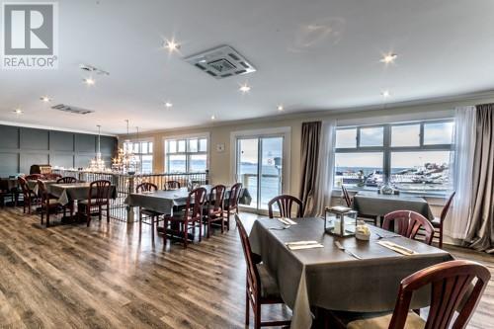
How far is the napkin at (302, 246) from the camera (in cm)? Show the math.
Edges: (286, 246), (321, 243)
Real span ≈ 24.7 cm
Apparent span = √((321 − 286)² + (246 − 243)²) = 35 px
Focal length ≈ 240 px
Depth = focal length × real span / apparent span = 240 × 24.7 / 35 = 169.4 cm
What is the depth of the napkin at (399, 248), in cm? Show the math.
Edges: (379, 240), (412, 255)
Real span ≈ 24.9 cm
Apparent span = √((412 − 379)² + (255 − 240)²) = 36 px
Depth = focal length × real span / apparent span = 240 × 24.9 / 36 = 166.0 cm
